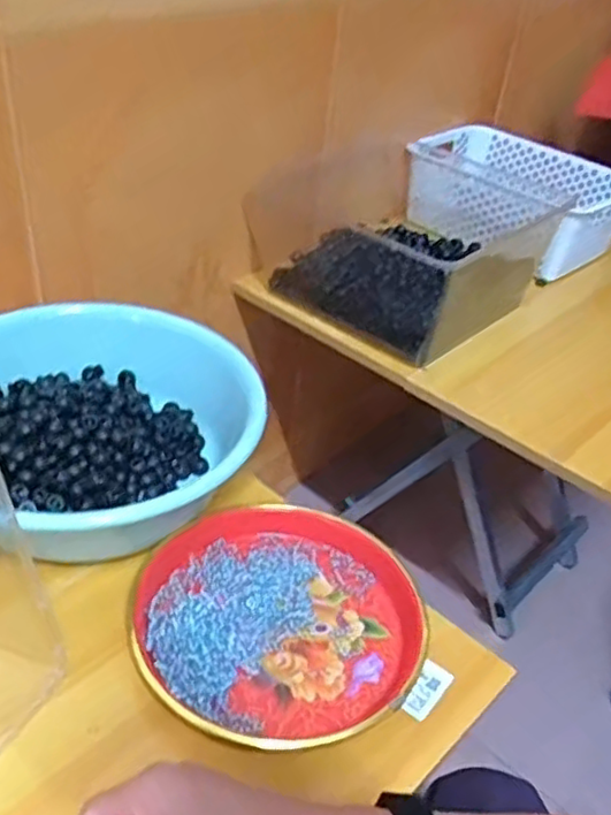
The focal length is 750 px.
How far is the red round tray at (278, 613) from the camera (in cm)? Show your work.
Edge pixels: (130, 626), (427, 626)
Physical size ≈ 23.4 cm
Apparent size = 427 - 130 = 297 px
Depth = focal length · physical size / apparent size = 750 · 23.4 / 297 = 59.1 cm
